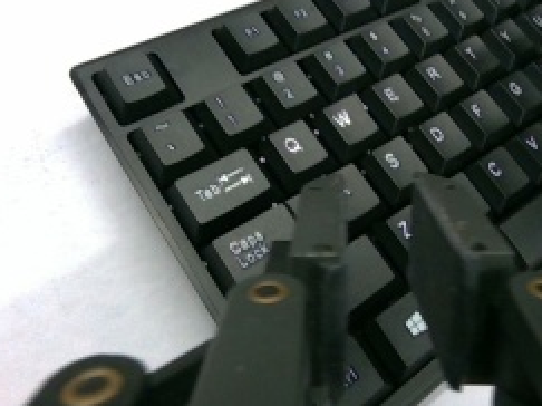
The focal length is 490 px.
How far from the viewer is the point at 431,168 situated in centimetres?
14.4

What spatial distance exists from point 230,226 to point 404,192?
0.164 ft

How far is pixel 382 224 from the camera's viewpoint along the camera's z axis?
0.13 m

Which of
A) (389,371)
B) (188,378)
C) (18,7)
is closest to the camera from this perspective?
(188,378)

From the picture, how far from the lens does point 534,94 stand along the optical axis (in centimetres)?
15.4

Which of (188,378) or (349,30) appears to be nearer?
(188,378)

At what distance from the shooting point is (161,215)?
0.428ft

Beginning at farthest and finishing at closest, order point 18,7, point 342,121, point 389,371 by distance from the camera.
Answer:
point 18,7 → point 342,121 → point 389,371

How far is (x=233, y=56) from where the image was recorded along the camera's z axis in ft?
0.50

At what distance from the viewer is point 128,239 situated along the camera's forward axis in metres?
0.14

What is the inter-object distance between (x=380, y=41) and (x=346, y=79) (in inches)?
0.82

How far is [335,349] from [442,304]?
1.9cm

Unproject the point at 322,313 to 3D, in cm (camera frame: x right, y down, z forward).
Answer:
(0.8, 1.7, 7.5)

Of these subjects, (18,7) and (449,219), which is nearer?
(449,219)

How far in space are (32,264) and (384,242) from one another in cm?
9.5

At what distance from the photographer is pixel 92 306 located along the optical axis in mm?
137

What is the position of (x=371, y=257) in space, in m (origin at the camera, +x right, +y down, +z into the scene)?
(0.027, 0.014, 0.125)

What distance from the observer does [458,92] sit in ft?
0.50

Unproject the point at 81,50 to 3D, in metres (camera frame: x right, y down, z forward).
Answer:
(-0.063, -0.051, 0.170)

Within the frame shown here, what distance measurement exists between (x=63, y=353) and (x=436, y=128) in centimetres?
12.0

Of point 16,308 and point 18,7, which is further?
point 18,7

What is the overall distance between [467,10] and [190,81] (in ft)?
0.34

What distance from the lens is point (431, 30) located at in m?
0.16
